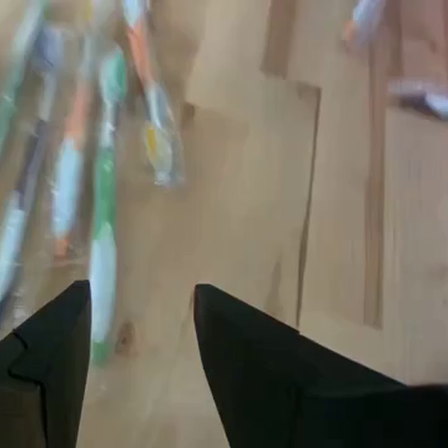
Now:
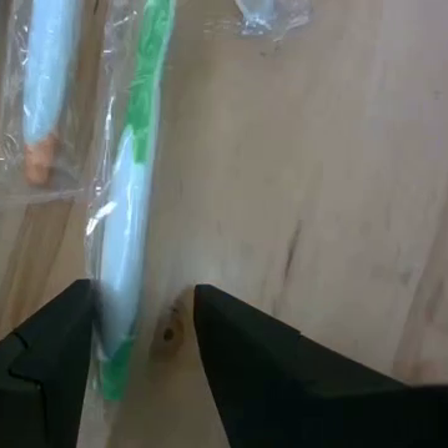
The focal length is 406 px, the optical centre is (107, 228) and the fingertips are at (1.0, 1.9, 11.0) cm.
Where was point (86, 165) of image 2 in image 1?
[86, 247]
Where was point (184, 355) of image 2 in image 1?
[132, 351]
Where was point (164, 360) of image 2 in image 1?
[122, 354]
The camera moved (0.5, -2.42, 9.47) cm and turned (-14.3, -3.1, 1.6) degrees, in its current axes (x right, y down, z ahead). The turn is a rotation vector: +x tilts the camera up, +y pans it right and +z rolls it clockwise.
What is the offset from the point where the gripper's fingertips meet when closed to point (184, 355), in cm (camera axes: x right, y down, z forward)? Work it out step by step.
Same point in image 1: (132, 351)
Lens distortion: small
Corrected for the turn = (132, 351) rotated by (14.3, 3.1, -1.6) degrees = (155, 245)
Shift in y = 245 - 355 = -110 px
Pixels from centre = 245 - 228 = 17 px
Depth = (focal length · move down - pixels from centre · move ahead) / shift = (406 · (-2.42) - 17 · 9.47) / (-110) = (-982.52 - 160.99) / (-110) = -1143.51 / (-110) = 10.4 cm
Right of the camera = (x - centre x) · depth / focal length = (184 - 107) · 10.4 / 406 = 2.0 cm
Down from the camera = (y - centre y) · depth / focal length = (355 - 228) · 10.4 / 406 = 3.3 cm
Offset = (right, down, depth) - fingertips = (2.0, 3.3, 10.4) - (1.0, 1.9, 11.0) = (1.0, 1.4, -0.6) cm
Between the fingers? maybe
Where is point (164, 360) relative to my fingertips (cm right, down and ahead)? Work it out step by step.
Same point in image 1: (122, 354)
Lens distortion: small
Corrected for the turn = (122, 354) rotated by (14.3, 3.1, -1.6) degrees = (145, 248)
Shift in y = 248 - 360 = -112 px
Pixels from centre = 248 - 228 = 20 px
Depth = (focal length · move down - pixels from centre · move ahead) / shift = (406 · (-2.42) - 20 · 9.47) / (-112) = (-982.52 - 189.4) / (-112) = -1171.92 / (-112) = 10.5 cm
Right of the camera = (x - centre x) · depth / focal length = (164 - 107) · 10.5 / 406 = 1.5 cm
Down from the camera = (y - centre y) · depth / focal length = (360 - 228) · 10.5 / 406 = 3.4 cm
Offset = (right, down, depth) - fingertips = (1.5, 3.4, 10.5) - (1.0, 1.9, 11.0) = (0.5, 1.5, -0.5) cm
Between the fingers? maybe
